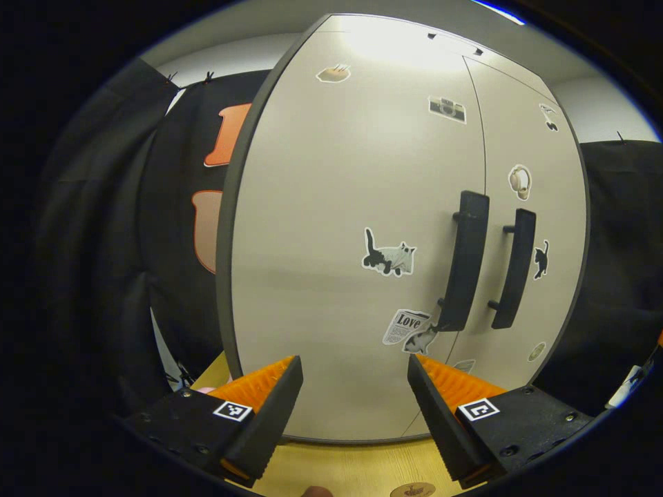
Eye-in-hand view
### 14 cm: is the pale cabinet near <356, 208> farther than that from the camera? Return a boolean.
true

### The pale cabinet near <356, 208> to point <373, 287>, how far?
9 cm

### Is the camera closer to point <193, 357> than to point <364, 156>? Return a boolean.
false

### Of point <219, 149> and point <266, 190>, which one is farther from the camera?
point <219, 149>

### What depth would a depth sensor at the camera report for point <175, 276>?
68 cm

